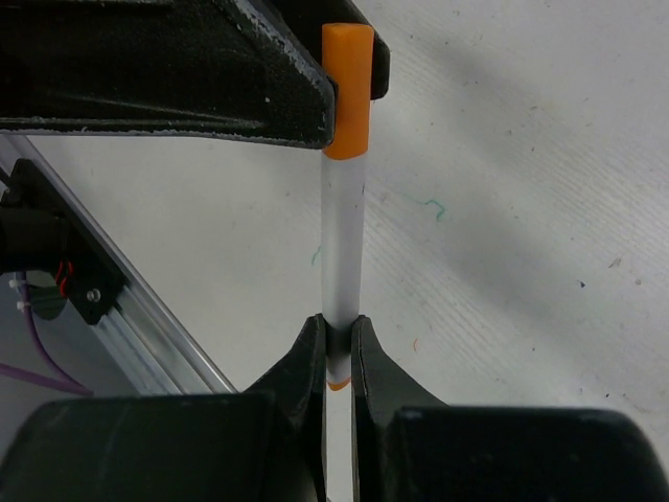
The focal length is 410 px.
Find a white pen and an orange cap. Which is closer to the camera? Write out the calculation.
White pen: at (342, 241), depth: about 11.7 cm
Orange cap: at (348, 89), depth: about 9.5 cm
Comparison: 9.5 < 11.7
Answer: orange cap
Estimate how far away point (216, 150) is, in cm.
34.5
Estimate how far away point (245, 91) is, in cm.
7.7
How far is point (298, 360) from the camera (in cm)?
9.9
